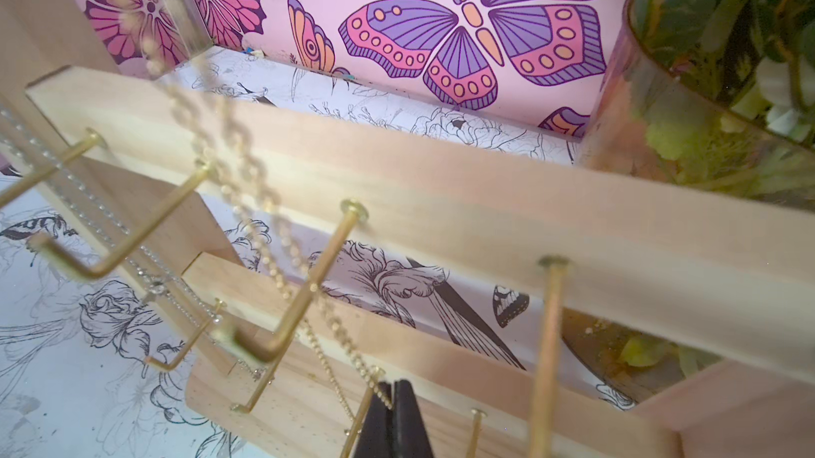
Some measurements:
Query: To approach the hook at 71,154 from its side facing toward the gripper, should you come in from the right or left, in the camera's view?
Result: right
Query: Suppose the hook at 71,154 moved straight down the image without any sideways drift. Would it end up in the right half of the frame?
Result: no
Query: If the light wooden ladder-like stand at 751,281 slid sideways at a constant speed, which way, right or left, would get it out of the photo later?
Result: left
